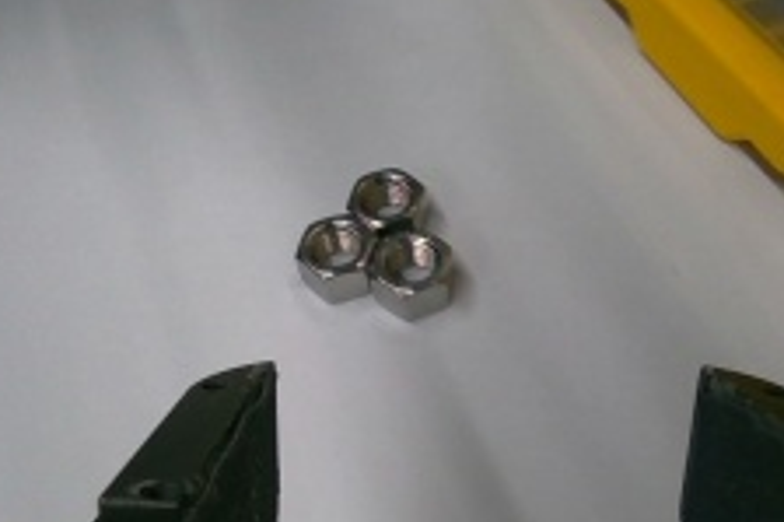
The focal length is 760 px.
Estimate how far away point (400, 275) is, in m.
0.209
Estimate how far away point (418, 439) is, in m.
0.190
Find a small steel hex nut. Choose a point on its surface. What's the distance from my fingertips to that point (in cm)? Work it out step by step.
Where the fingertips would meet: at (470, 405), depth ≈ 11.2 cm
Small steel hex nut: at (334, 246), depth ≈ 21.4 cm
Forward = object depth - fingertip depth = 21.4 - 11.2 = 10.2 cm
Right of the fingertips ≈ -3.0 cm
Down from the fingertips ≈ -3.9 cm
Straight-line distance = sqrt(forward^2 + right^2 + down^2) = sqrt(10.2^2 + (-3.0)^2 + (-3.9)^2) = 11.3 cm
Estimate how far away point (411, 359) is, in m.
0.202
